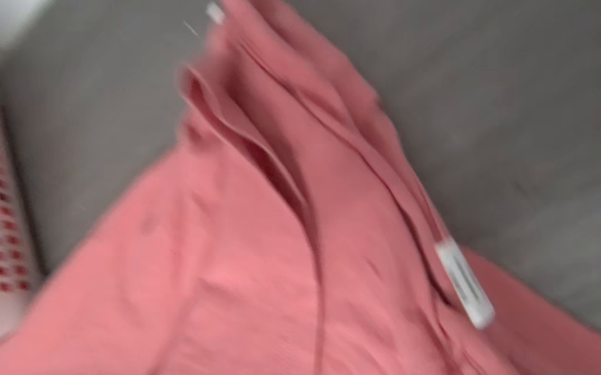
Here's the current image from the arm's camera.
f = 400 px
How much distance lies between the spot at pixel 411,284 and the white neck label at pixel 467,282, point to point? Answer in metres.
0.021
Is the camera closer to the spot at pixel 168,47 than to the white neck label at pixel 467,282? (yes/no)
no
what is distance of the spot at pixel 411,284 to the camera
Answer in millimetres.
158
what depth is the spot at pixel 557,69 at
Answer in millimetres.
146
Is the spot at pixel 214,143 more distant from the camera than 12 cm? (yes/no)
yes
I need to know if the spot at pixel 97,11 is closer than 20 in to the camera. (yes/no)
yes
